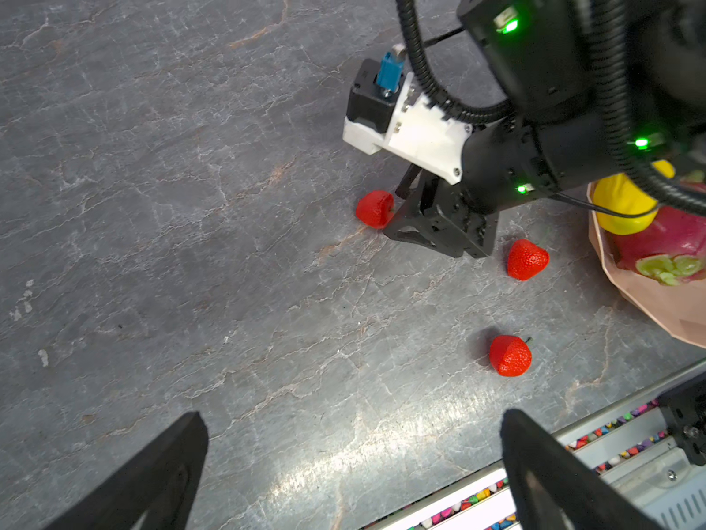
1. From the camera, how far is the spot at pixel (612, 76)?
0.126 m
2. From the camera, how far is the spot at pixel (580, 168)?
0.165 m
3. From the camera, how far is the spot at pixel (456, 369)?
0.320 m
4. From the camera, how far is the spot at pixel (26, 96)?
0.311 m
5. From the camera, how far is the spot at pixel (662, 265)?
0.307 m
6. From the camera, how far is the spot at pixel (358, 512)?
0.282 m
